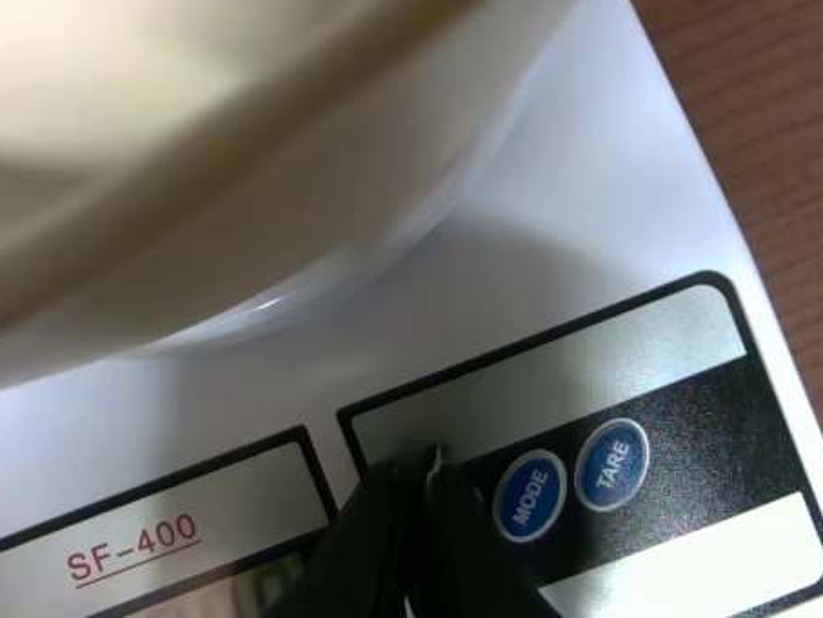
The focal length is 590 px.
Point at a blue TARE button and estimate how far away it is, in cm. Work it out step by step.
Location: (616, 451)
Endpoints: (590, 508), (634, 422)
Size in the image = √((634 − 590)² + (508 − 422)²) = 97 px
True size ≈ 1.5 cm
Distance = focal length × true size ÷ size in the image = 590 × 1.5 ÷ 97 = 9.1 cm
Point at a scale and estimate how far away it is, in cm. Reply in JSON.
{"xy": [128, 489], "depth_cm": 9.6}
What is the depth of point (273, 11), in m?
0.108
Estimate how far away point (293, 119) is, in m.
0.097
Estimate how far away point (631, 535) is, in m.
0.094
